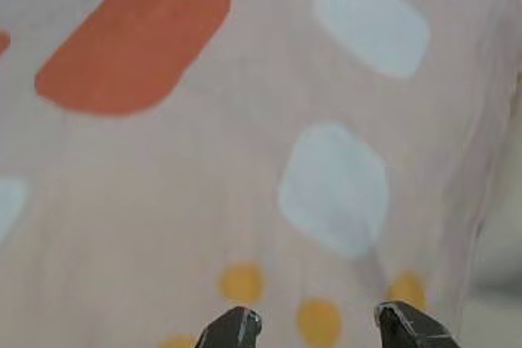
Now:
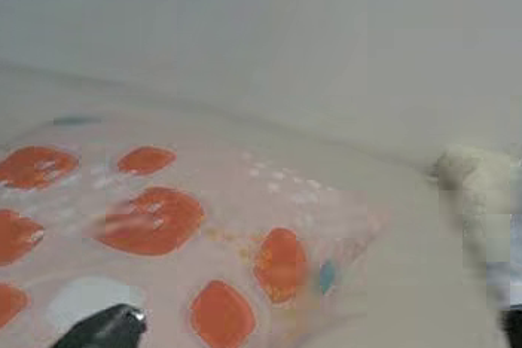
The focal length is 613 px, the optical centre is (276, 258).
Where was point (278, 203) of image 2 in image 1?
out of view
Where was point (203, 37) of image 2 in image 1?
out of view
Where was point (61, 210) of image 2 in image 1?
out of view
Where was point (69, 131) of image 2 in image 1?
out of view
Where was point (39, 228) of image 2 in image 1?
out of view
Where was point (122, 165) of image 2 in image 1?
out of view
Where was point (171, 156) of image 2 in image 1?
out of view
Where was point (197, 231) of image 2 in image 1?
out of view
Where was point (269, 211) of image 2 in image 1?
out of view
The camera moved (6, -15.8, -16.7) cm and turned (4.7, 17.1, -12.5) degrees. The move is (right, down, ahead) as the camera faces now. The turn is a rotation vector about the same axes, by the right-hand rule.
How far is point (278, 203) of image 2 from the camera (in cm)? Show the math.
Match in image 1: out of view, so can't triangulate
Depth ≈ 56.4 cm
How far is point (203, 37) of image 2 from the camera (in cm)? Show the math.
Match in image 1: out of view, so can't triangulate
Depth ≈ 91.9 cm
